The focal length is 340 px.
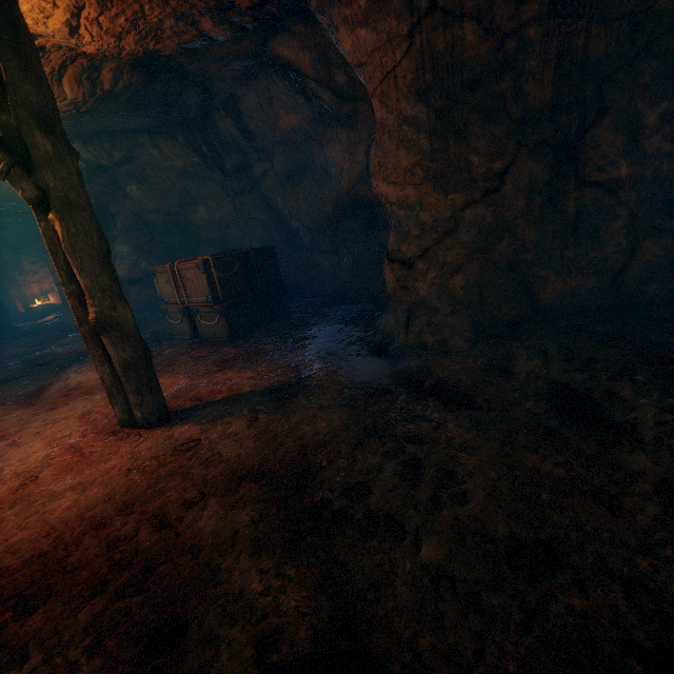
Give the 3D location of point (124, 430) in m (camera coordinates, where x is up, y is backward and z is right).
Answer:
(-1.10, -3.99, -2.52)

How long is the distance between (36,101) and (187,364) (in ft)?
12.9

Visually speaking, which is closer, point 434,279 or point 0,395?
point 434,279

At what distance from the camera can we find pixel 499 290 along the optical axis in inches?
181

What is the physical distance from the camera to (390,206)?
16.6 ft

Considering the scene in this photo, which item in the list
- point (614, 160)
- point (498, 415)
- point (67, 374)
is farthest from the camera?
point (67, 374)

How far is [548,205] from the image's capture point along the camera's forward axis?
5.17m

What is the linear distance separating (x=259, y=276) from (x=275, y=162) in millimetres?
3828

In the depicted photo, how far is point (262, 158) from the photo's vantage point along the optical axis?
9391 millimetres

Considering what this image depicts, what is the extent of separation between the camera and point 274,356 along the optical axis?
18.5ft

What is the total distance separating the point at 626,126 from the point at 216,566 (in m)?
7.42

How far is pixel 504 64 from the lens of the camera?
4.35 metres

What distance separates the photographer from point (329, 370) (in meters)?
4.59

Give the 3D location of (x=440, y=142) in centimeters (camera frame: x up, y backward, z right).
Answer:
(255, -442, 136)

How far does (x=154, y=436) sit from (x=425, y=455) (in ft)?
9.68

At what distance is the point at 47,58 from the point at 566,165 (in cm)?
763

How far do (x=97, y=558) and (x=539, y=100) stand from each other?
7064 mm

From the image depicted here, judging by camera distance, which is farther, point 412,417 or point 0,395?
point 0,395

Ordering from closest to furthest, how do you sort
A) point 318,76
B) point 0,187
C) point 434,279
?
point 434,279
point 318,76
point 0,187

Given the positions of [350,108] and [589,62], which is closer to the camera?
[589,62]

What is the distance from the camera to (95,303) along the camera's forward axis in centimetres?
350

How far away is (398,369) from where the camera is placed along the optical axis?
4426 millimetres

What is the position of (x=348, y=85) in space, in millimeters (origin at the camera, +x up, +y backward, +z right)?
(4428, -5941, 195)
